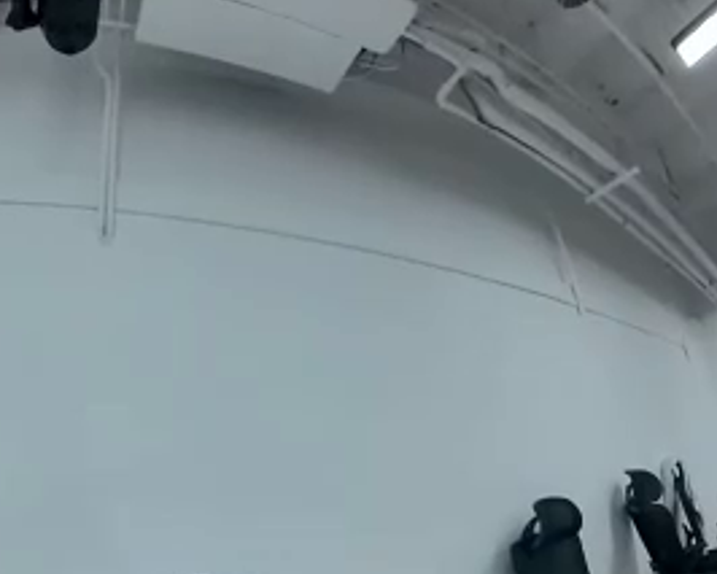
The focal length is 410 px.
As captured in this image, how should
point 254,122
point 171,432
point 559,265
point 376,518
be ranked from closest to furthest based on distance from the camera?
point 171,432
point 376,518
point 254,122
point 559,265

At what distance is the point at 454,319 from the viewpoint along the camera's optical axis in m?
1.789

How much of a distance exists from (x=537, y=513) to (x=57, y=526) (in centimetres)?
160.7

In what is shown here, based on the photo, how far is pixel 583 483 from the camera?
6.002 feet

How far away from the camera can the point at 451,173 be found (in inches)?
94.41

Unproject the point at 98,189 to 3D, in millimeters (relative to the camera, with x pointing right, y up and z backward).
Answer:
(-827, 365, -1186)

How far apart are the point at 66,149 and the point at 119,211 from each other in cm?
34.8

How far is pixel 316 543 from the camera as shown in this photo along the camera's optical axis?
3.264 feet

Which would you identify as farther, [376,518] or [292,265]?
[292,265]

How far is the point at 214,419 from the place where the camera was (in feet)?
3.298

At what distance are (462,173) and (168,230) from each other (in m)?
1.766

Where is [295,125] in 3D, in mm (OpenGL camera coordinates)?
(-260, 753, -1897)

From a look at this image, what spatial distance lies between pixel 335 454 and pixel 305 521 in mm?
225

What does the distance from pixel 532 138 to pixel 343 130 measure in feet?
3.156

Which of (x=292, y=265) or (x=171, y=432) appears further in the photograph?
(x=292, y=265)

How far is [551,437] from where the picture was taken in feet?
5.966

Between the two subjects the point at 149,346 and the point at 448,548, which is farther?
the point at 448,548

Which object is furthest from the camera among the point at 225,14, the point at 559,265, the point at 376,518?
the point at 559,265

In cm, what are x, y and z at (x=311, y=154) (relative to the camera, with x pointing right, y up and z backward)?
(-18.8, 58.6, -183.8)

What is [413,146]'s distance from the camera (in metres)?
2.326

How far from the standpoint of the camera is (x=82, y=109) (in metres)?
1.324

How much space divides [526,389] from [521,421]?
17.4cm

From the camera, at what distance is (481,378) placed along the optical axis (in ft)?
5.601
